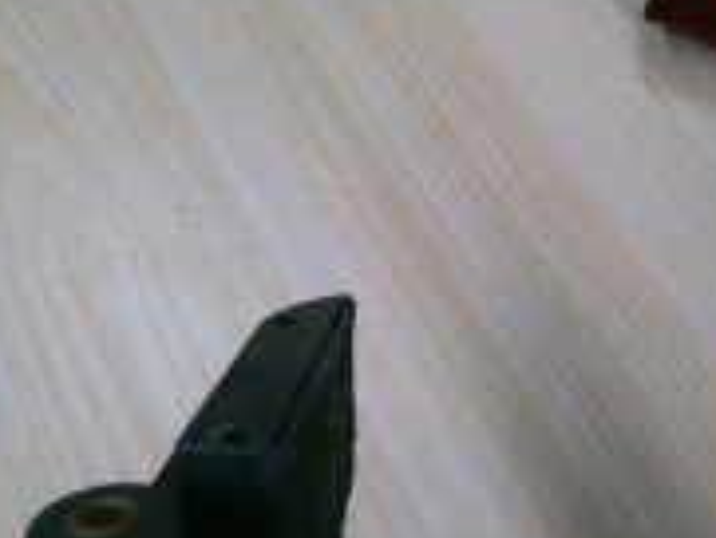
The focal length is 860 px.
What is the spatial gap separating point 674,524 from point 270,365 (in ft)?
0.288

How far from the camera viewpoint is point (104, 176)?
0.627 feet

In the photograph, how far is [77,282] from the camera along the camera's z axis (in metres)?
0.186

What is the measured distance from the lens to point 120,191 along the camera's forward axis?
0.189m

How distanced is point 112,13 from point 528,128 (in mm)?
99

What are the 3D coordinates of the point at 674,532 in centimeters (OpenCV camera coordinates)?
(5.4, 4.5, 13.9)

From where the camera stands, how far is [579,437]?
14.8cm

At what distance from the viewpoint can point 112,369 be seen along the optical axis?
0.178m

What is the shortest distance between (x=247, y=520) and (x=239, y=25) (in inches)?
5.54

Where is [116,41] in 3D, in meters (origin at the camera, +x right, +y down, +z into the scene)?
(-0.052, -0.050, 0.199)

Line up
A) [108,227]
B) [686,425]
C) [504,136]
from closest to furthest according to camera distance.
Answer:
[686,425], [504,136], [108,227]

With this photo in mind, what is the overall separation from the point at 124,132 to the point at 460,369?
0.090m

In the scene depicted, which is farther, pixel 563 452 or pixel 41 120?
pixel 41 120

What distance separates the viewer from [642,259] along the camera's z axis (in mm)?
152

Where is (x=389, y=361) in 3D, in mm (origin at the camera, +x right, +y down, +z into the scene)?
(6, 17, 162)

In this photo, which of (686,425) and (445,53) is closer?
(686,425)

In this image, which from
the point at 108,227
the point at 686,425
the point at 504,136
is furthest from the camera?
the point at 108,227

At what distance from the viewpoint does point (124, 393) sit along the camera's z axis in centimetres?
17.6

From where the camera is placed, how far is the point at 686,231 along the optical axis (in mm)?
151

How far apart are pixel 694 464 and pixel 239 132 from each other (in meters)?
0.111

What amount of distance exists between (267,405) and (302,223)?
9.8cm

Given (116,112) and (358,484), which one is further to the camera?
(116,112)

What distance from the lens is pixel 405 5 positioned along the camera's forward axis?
0.593 ft
